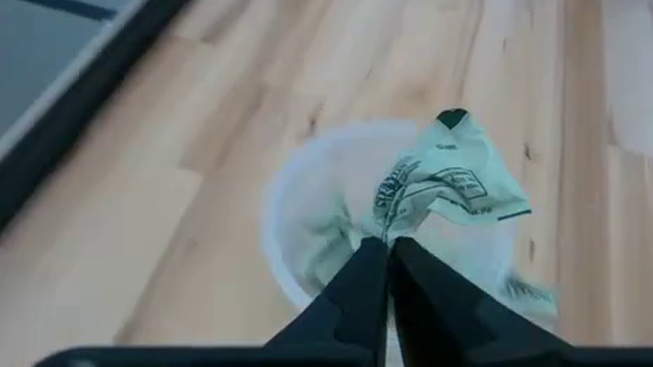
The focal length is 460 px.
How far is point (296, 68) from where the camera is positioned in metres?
0.353

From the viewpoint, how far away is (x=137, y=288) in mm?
256

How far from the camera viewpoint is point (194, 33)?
1.218ft

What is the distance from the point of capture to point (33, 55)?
4.996 feet

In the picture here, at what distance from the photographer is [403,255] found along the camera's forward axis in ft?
0.305

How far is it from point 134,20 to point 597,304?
375 mm

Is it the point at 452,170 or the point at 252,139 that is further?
the point at 252,139

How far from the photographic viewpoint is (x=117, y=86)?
0.336 metres

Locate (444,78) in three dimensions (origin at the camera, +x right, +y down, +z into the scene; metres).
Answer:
(0.092, -0.083, 0.353)

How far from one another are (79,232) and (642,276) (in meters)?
0.338

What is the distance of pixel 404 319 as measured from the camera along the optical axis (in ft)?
0.291

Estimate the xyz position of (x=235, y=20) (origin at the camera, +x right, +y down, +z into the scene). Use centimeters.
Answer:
(-7.5, -13.6, 38.2)

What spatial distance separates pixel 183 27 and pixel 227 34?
36mm

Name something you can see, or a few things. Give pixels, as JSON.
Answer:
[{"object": "bin", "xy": [303, 229]}]

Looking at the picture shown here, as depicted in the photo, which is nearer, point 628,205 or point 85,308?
point 85,308

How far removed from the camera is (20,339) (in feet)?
0.790

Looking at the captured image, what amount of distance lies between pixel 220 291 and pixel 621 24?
411mm

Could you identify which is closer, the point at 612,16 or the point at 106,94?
the point at 106,94
